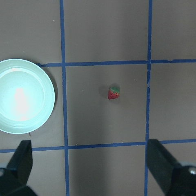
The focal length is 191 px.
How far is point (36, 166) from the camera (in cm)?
55.0
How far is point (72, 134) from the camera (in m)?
0.544
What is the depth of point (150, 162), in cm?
13.6
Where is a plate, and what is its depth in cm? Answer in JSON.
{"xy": [16, 96], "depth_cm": 51.4}
